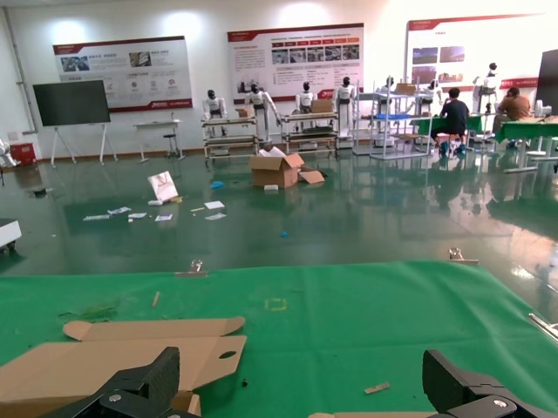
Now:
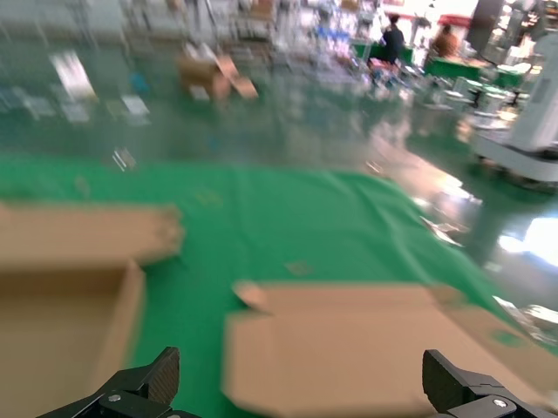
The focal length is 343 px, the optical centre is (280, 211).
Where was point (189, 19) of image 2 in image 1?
[259, 126]
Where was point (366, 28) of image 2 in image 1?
[427, 107]
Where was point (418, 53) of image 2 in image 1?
[486, 120]
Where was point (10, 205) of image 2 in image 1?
[89, 321]
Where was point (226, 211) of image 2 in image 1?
[293, 317]
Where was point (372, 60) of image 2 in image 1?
[439, 135]
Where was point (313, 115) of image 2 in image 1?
[383, 194]
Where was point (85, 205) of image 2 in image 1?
[154, 317]
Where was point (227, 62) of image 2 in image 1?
[293, 154]
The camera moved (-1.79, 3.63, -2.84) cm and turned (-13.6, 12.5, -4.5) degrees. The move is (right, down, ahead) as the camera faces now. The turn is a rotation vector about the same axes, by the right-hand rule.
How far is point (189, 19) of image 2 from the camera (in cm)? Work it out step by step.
Same point in image 1: (259, 126)
Lens distortion: small
Corrected for the turn = (259, 126) rotated by (13.6, -12.5, 4.5) degrees = (187, 22)
Shift in y = 22 - 19 = 3 px, too small to triangulate
Depth by eye ~ 587.1 cm
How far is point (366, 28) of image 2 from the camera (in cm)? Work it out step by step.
Same point in image 1: (427, 107)
Lens distortion: small
Corrected for the turn = (427, 107) rotated by (13.6, -12.5, 4.5) degrees = (366, 31)
Shift in y = 31 - 28 = 3 px, too small to triangulate
Depth by eye ~ 600.4 cm
